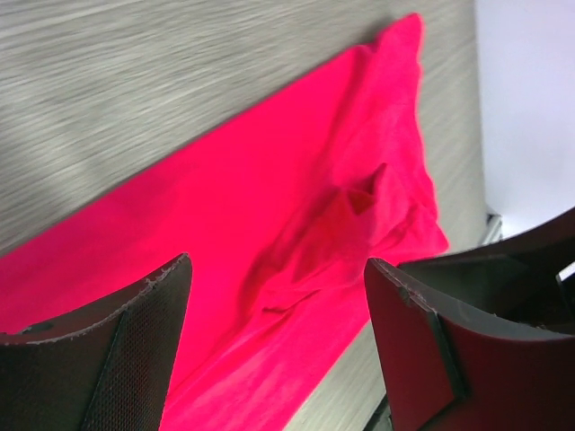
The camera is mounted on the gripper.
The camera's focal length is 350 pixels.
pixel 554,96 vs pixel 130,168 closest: pixel 130,168
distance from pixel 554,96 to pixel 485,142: 106 mm
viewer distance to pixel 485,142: 556 mm
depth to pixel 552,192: 543 mm
